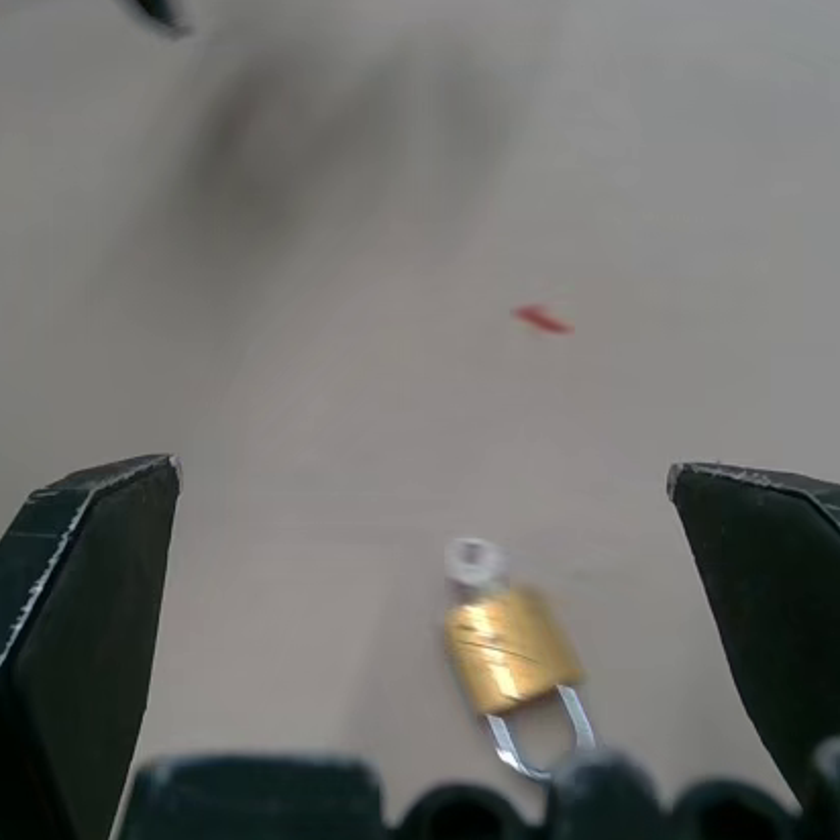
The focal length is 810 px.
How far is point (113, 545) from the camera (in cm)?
7.6
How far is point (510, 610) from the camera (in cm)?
18.0
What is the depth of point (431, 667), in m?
0.179
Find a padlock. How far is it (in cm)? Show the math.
Pixel: (512, 655)
Edge pixels: (462, 680), (562, 630)
Apparent span = √((562 − 462)² + (680 − 630)²) = 112 px
Physical span ≈ 2.5 cm
Distance from the camera = focal length × physical span ÷ apparent span = 810 × 2.5 ÷ 112 = 18.1 cm
